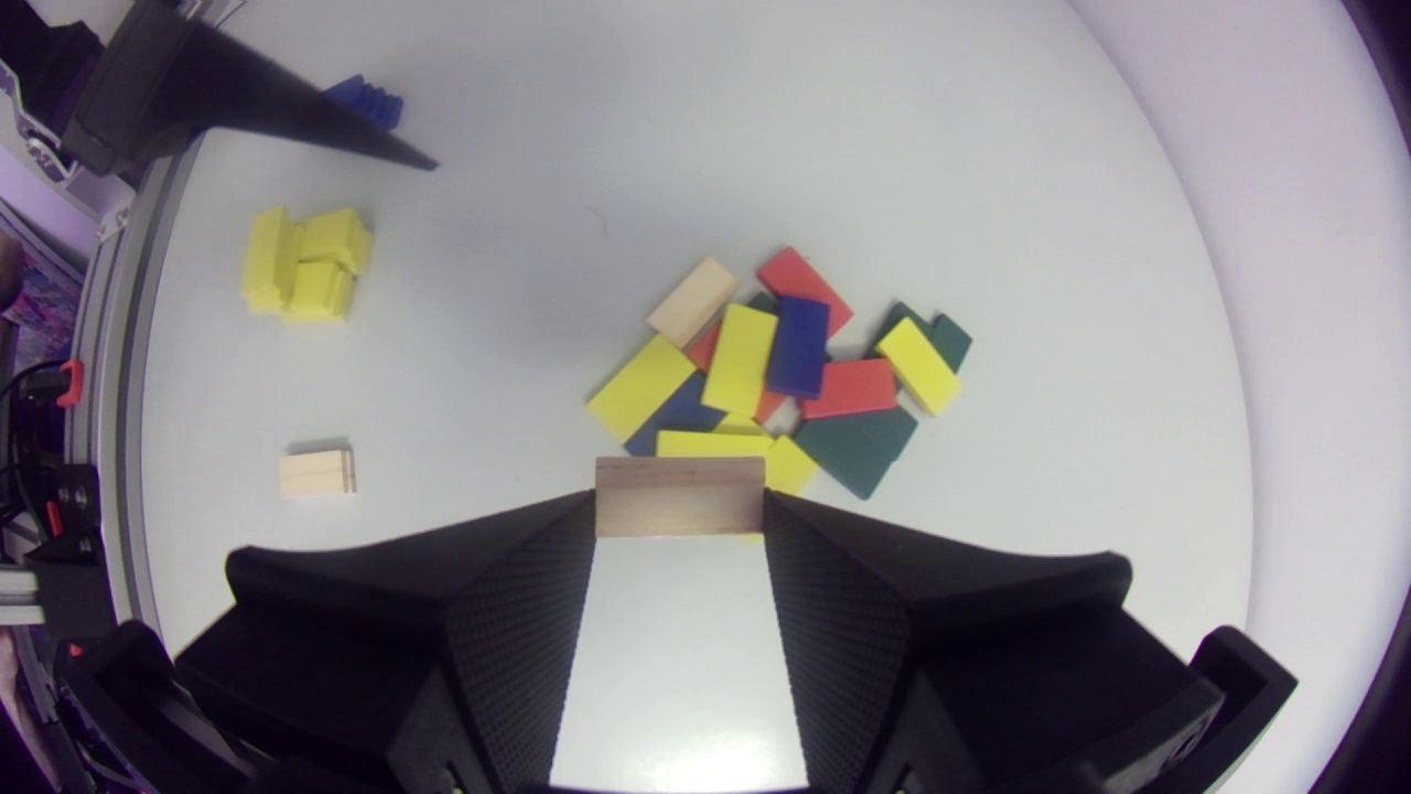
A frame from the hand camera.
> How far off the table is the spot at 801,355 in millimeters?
About 16 millimeters
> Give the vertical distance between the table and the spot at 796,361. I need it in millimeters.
About 16 millimeters
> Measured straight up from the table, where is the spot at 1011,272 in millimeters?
About 0 millimeters
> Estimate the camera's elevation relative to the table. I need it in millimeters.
About 200 millimeters
